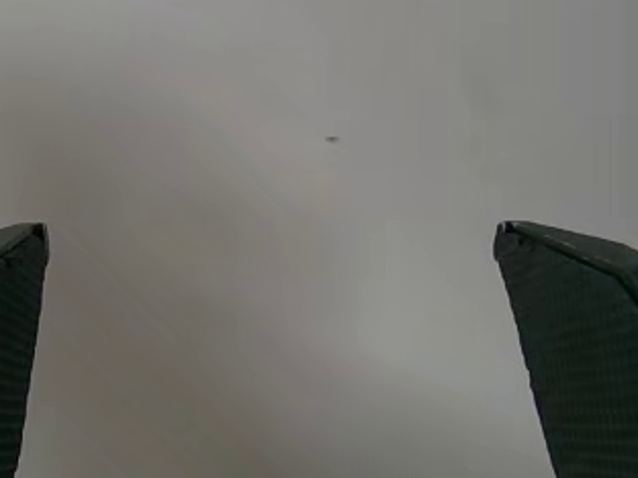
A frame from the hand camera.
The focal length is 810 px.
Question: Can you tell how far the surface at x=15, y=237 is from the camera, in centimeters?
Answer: 8.9 cm

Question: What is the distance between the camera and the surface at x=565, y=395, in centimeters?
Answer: 9.2 cm

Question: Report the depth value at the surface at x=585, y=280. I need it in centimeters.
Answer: 8.8 cm

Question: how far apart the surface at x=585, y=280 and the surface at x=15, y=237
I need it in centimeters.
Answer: 6.2 cm

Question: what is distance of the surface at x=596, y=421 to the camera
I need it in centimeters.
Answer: 8.5 cm

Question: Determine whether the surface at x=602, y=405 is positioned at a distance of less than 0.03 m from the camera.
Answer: no

